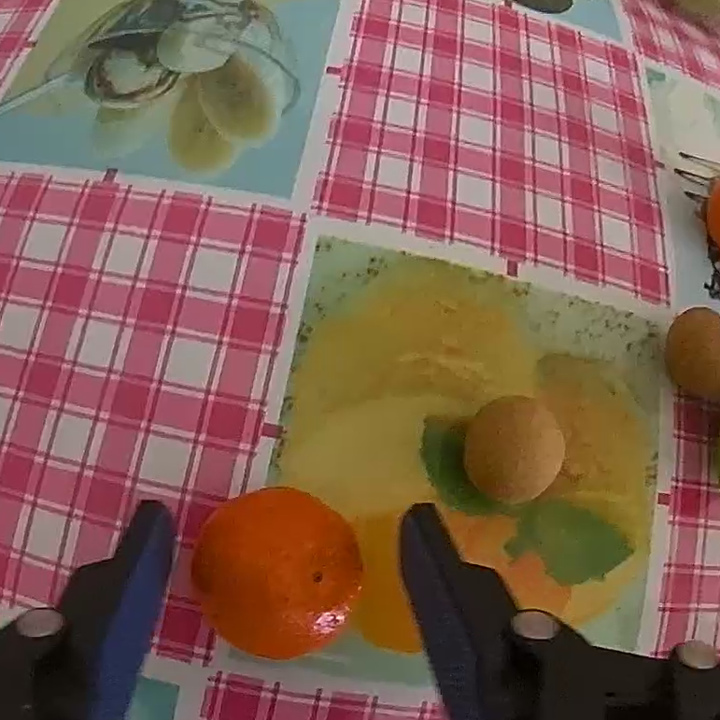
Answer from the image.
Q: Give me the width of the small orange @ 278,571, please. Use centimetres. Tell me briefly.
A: 3.4 centimetres or so.
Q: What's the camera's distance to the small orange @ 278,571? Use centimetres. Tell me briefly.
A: Somewhere near 10.5 centimetres.
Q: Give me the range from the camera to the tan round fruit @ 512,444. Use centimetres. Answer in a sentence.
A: The depth is 12.4 centimetres.
